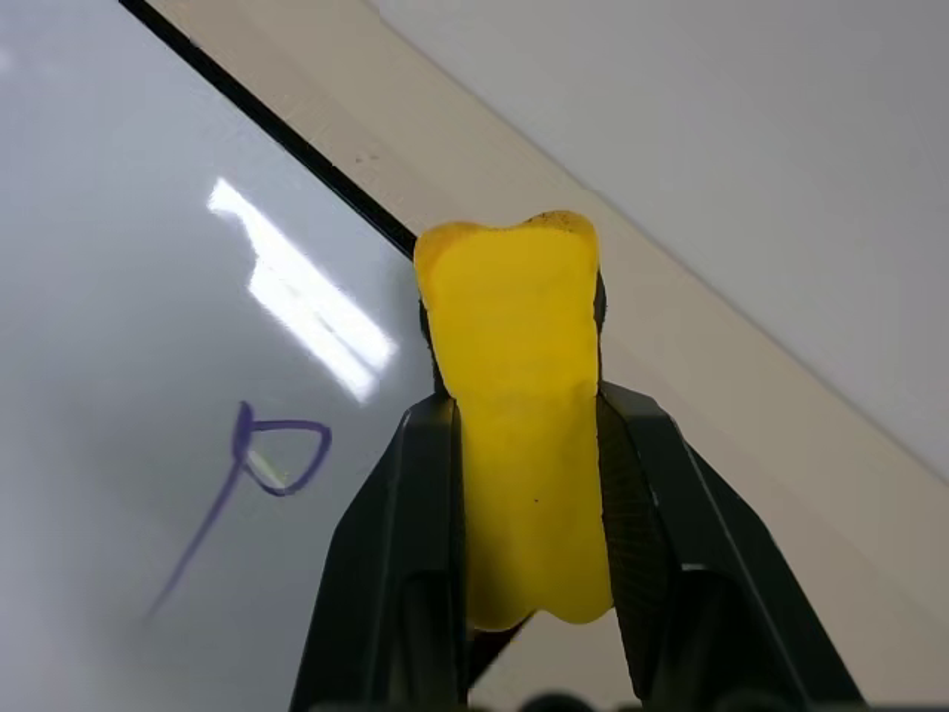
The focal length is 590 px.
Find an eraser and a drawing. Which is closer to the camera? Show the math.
Eraser: pixel (518, 429), depth ≈ 9.2 cm
Drawing: pixel (276, 462), depth ≈ 12.9 cm
Comparison: 9.2 < 12.9
Closer to the camera: eraser
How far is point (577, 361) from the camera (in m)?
0.097
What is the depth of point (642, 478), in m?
0.074
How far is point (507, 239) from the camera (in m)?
0.105
